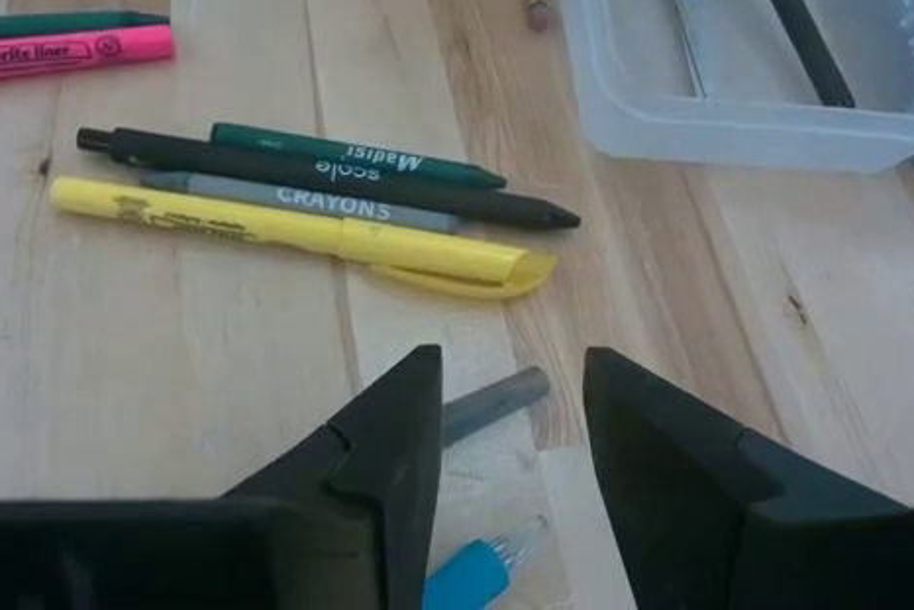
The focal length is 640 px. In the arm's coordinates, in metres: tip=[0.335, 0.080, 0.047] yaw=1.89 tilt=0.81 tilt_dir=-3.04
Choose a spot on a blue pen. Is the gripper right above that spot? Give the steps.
Blue pen: pixel (483, 561)
Going straight down, the gripper lands at: (442, 434)
Error right in the picture ≈ 0.009 m
Error up in the picture ≈ -0.031 m
Picture right, in the arm's axes = (cos(yaw), sin(yaw)) = (cos(1.89), sin(1.89)) = (-0.314, 0.949)
Picture up, in the arm's axes = (-sin(yaw), cos(yaw)) = (-0.949, -0.314)
Move = error right · picture right + error up · picture up = 0.009 · (-0.314, 0.949) + (-0.031) · (-0.949, -0.314) = (0.027, 0.018) m
New position = tip + move = (0.335, 0.080) + (0.027, 0.018) = (0.362, 0.098) m
Length of the move = √(0.027² + 0.018²) = 0.032 m
Lined up (within 0.02 m)? 0.032 ≥ 0.02, so no
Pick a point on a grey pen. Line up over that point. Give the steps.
Grey pen: pixel (493, 403)
Going straight down, the gripper lands at: (442, 434)
Error right in the picture ≈ 0.013 m
Error up in the picture ≈ 0.008 m
Picture right, in the arm's axes = (cos(yaw), sin(yaw)) = (cos(1.89), sin(1.89)) = (-0.314, 0.949)
Picture up, in the arm's axes = (-sin(yaw), cos(yaw)) = (-0.949, -0.314)
Move = error right · picture right + error up · picture up = 0.013 · (-0.314, 0.949) + 0.008 · (-0.949, -0.314) = (-0.012, 0.010) m
New position = tip + move = (0.335, 0.080) + (-0.012, 0.010) = (0.323, 0.090) m
Length of the move = √((-0.012)² + 0.010²) = 0.016 m
Lined up already (within 0.02 m)? 0.016 < 0.02, so yes
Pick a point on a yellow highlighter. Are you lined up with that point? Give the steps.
Yellow highlighter: pixel (299, 228)
Going straight down, the gripper lands at: (442, 434)
Error right in the picture ≈ -0.042 m
Error up in the picture ≈ 0.052 m
Picture right, in the arm's axes = (cos(yaw), sin(yaw)) = (cos(1.89), sin(1.89)) = (-0.314, 0.949)
Picture up, in the arm's axes = (-sin(yaw), cos(yaw)) = (-0.949, -0.314)
Move = error right · picture right + error up · picture up = -0.042 · (-0.314, 0.949) + 0.052 · (-0.949, -0.314) = (-0.036, -0.056) m
New position = tip + move = (0.335, 0.080) + (-0.036, -0.056) = (0.299, 0.024) m
Length of the move = √((-0.036)² + (-0.056)²) = 0.067 m
Lined up (within 0.02 m)? 0.067 ≥ 0.02, so no
